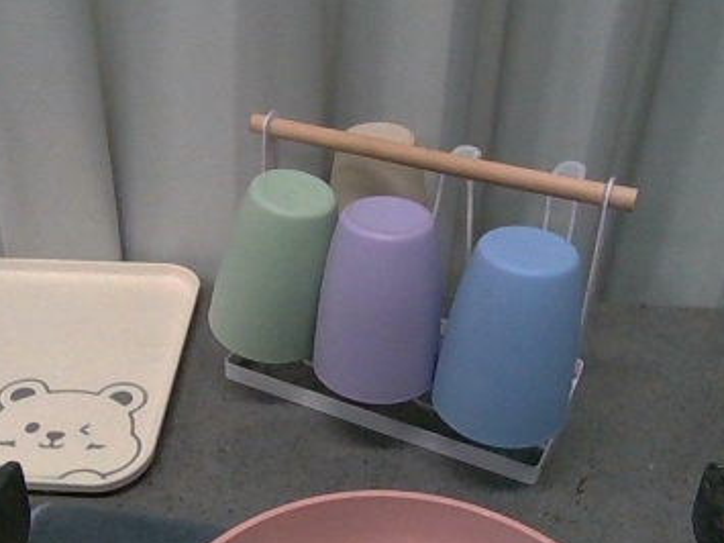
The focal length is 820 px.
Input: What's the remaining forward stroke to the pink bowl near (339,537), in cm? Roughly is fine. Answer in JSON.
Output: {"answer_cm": 18}
